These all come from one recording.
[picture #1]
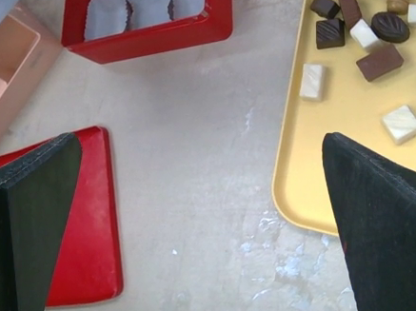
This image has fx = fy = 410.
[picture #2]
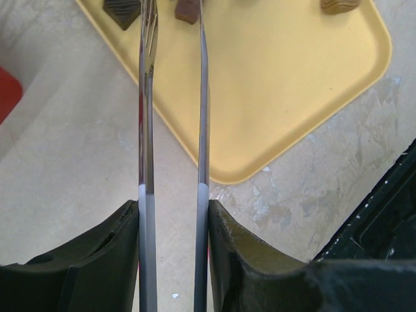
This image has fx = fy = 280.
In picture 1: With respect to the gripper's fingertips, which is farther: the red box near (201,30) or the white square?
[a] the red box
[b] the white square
[a] the red box

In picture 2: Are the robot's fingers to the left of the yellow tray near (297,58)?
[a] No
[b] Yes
[b] Yes

